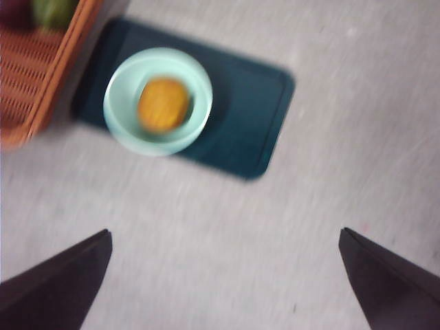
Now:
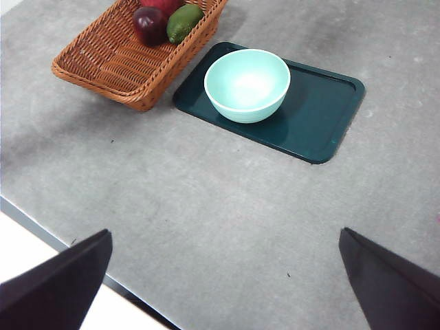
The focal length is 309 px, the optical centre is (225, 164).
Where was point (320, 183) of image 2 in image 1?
[255, 204]
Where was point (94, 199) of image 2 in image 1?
[12, 257]
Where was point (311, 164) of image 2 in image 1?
[245, 183]
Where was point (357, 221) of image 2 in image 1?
[291, 240]
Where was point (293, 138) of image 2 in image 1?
[223, 156]
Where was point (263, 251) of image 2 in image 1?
[207, 286]
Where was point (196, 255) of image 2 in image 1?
[141, 302]
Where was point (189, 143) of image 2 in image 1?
[107, 171]
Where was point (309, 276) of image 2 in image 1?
[252, 302]
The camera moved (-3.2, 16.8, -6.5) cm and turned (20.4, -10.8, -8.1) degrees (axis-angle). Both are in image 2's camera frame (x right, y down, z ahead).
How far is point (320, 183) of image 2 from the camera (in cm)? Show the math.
Same point in image 1: (255, 204)
Lens distortion: small
Corrected for the turn = (255, 204) rotated by (-20.4, 10.8, 8.1) degrees = (308, 340)
Parallax in y = 340 − 183 = 157 px
Pixels from centre = 340 − 164 = 176 px
Depth = (focal length × move down − pixels from centre × move ahead) ÷ parallax = (309 × 16.8 − 176 × (-6.5)) ÷ 157 = (5191.2 − (-1144)) ÷ 157 = 6335.2 ÷ 157 = 40.4 cm
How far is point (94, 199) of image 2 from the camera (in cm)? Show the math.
Same point in image 1: (12, 257)
Lens distortion: small
Corrected for the turn = (12, 257) rotated by (-20.4, 10.8, 8.1) degrees = (44, 346)
Parallax in y = 346 − 199 = 147 px
Pixels from centre = 346 − 164 = 182 px
Depth = (focal length × move down − pixels from centre × move ahead) ÷ parallax = (309 × 16.8 − 182 × (-6.5)) ÷ 147 = (5191.2 − (-1183)) ÷ 147 = 6374.2 ÷ 147 = 43.4 cm
